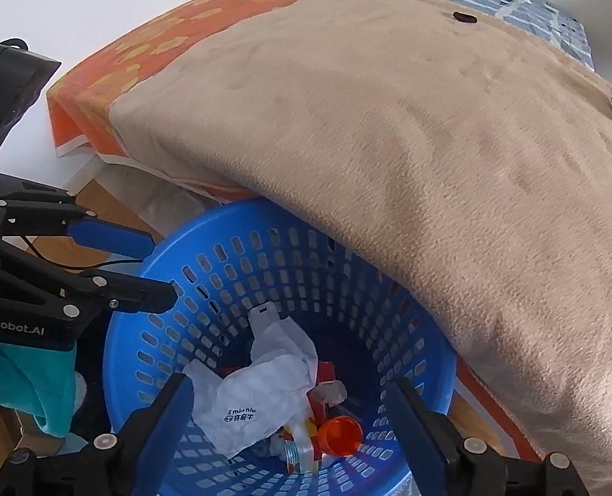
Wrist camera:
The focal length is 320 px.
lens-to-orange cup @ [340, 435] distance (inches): 12.3
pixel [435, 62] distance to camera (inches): 10.5
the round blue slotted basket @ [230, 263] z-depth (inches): 12.3
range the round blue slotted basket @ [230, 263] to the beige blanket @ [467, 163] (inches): 9.0
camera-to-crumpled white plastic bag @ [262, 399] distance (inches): 11.8
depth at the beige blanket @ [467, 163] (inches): 7.5
